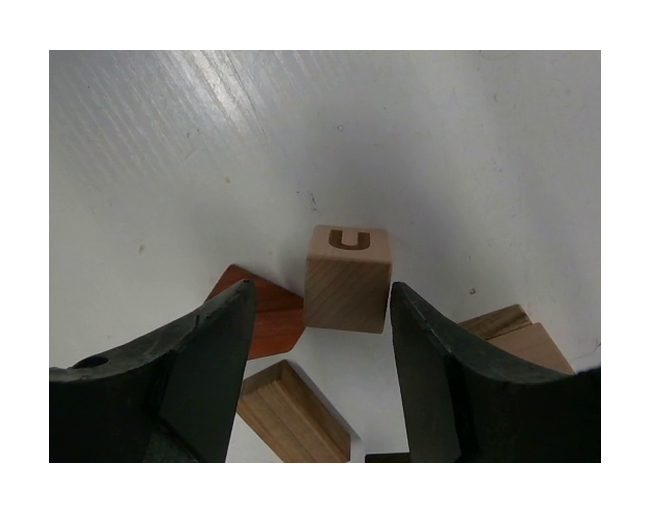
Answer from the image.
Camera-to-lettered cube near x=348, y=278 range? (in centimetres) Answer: That's 14 cm.
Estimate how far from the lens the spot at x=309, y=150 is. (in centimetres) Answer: Close to 15 cm.
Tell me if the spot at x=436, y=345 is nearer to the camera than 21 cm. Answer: Yes.
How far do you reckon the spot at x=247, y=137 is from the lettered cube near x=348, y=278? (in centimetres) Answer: roughly 6 cm
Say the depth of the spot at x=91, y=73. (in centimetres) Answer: The camera is 14 cm from the spot at x=91, y=73.
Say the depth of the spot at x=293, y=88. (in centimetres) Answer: Somewhere near 14 cm.
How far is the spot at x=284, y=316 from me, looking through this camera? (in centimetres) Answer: Approximately 17 cm.
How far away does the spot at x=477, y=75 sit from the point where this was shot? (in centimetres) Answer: Roughly 14 cm.
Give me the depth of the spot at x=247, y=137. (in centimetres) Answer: Its depth is about 15 cm.
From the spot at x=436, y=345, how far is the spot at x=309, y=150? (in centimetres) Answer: approx 9 cm
